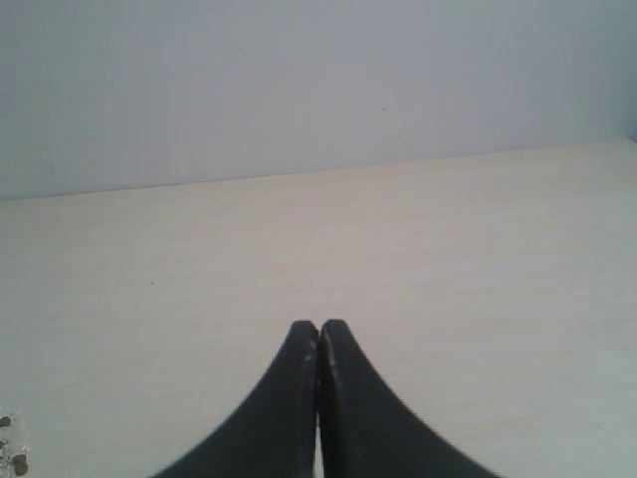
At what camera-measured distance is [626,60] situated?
2.016ft

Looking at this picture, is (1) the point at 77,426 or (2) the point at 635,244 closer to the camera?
(1) the point at 77,426

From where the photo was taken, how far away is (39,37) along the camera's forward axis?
0.576 metres

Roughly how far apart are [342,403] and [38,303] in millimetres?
475

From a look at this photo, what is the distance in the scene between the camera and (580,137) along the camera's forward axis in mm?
672

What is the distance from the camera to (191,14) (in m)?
0.566

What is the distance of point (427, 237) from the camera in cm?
51.4

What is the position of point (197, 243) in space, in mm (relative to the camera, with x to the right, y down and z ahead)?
(-132, 26, 541)

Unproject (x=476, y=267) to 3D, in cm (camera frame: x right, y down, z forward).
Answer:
(15.0, 4.5, 46.4)

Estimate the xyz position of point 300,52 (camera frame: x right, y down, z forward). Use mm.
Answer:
(-20, -202, 593)

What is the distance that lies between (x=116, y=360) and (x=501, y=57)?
1.770 ft

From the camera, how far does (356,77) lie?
612 mm

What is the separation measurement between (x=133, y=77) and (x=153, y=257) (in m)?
0.235

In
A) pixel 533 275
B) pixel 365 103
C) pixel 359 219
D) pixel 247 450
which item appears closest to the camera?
pixel 247 450

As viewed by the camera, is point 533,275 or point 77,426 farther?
point 533,275

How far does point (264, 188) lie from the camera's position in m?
0.647

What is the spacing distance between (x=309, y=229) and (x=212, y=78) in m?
0.229

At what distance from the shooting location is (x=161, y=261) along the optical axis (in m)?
0.515

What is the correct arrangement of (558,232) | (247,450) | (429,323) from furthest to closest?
(558,232) > (429,323) > (247,450)

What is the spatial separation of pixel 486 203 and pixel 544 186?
0.276ft

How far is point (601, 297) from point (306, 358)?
0.402 meters

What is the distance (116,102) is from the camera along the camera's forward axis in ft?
2.036

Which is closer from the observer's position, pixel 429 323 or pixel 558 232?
pixel 429 323
